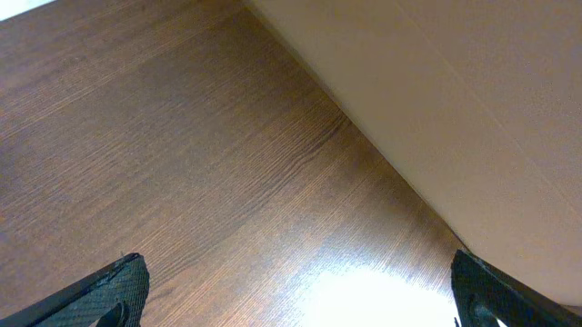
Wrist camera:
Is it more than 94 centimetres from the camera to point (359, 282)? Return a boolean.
False

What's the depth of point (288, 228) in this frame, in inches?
17.0 inches, roughly.

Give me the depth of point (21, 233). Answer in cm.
The depth is 34.0 centimetres.

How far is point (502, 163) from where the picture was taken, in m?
It's roughly 0.382 metres from the lens.

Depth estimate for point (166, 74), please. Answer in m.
Close to 0.452 metres.

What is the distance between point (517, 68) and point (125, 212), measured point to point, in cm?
I'd say 48.9 centimetres.

